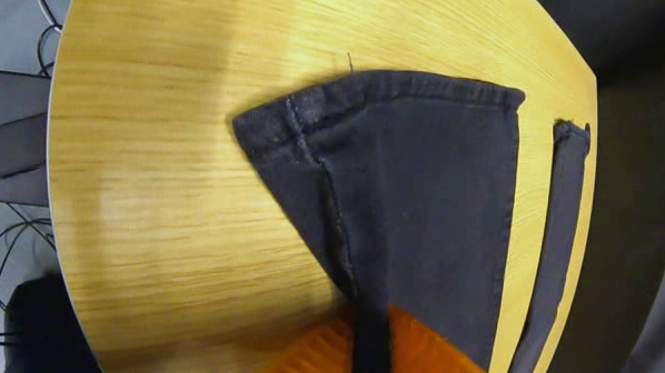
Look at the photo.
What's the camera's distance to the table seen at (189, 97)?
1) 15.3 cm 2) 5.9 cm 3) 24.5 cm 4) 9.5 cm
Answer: 4) 9.5 cm
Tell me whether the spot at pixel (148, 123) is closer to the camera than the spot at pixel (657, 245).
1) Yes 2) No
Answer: 1) Yes
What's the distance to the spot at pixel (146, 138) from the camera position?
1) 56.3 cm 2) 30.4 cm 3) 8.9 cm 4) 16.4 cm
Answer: 3) 8.9 cm
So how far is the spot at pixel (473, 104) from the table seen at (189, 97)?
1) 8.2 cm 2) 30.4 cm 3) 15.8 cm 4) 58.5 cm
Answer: 3) 15.8 cm
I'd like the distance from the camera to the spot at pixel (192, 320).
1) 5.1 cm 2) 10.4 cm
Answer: 2) 10.4 cm
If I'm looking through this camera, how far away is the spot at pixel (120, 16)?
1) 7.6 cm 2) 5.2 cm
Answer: 1) 7.6 cm
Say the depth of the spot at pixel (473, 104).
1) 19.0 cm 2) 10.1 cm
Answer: 1) 19.0 cm
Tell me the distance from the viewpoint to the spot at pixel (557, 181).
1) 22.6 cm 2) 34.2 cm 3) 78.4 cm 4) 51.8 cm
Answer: 2) 34.2 cm
